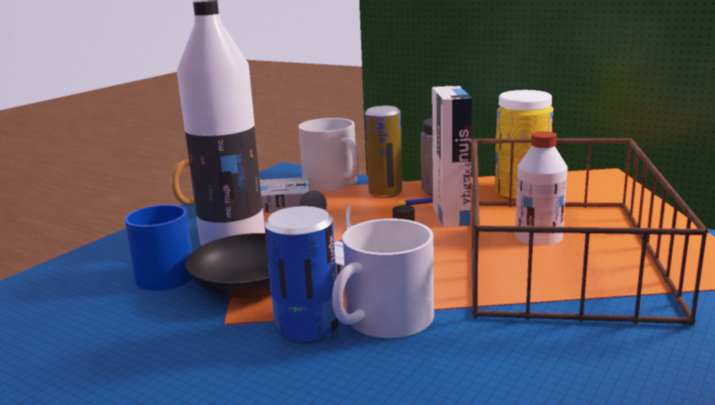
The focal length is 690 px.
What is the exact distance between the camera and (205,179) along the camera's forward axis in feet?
2.843

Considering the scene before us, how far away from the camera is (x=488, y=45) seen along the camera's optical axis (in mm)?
1301

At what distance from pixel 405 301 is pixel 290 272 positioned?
115 millimetres

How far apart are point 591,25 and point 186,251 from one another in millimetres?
800

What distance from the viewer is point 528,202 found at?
0.858 meters

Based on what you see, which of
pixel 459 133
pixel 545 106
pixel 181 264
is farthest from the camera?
pixel 545 106

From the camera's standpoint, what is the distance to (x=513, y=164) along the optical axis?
100.1 centimetres

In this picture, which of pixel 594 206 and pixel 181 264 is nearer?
pixel 181 264

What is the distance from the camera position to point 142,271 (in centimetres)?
79.7

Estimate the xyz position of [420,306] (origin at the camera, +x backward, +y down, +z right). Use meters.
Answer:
(-0.679, 0.103, 0.062)

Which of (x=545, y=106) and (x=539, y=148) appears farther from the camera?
(x=545, y=106)

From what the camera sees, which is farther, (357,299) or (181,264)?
(181,264)

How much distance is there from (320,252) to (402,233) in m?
0.119

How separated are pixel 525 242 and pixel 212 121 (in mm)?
421

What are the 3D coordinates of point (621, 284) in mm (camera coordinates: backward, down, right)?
(-761, 91, 293)

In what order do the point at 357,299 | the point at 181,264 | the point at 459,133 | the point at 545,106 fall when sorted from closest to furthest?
the point at 357,299, the point at 181,264, the point at 459,133, the point at 545,106

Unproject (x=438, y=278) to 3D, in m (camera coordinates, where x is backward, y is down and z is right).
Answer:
(-0.797, 0.087, 0.094)

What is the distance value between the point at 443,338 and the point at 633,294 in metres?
0.225

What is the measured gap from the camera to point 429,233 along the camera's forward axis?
27.24 inches

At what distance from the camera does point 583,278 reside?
2.214 ft

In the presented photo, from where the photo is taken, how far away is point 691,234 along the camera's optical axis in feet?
2.107

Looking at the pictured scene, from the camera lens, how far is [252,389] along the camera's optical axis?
2.007ft

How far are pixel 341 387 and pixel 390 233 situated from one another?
0.620ft
